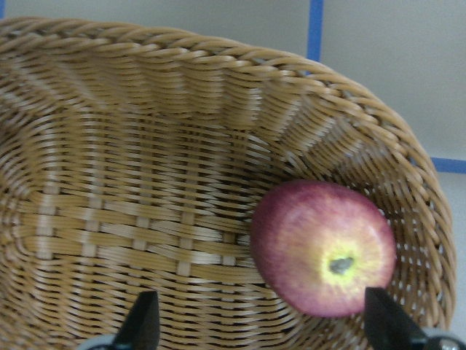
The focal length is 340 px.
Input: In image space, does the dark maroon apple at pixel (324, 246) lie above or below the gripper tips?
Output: Above
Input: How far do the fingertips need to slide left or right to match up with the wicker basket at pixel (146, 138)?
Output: Left 0.072 m
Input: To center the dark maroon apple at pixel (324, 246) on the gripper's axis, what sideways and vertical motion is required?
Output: Right 0.032 m / up 0.023 m
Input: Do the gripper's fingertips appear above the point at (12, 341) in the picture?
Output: Yes
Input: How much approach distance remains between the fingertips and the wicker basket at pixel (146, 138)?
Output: 0.077 m
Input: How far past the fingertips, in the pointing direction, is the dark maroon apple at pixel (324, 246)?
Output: 0.006 m
